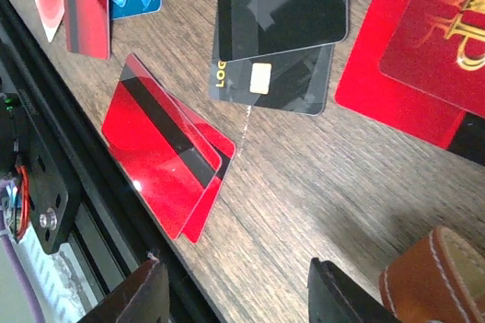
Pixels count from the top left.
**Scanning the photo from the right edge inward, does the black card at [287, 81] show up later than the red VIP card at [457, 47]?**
yes

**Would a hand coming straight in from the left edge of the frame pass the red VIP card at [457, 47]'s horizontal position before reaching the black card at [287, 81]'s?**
no

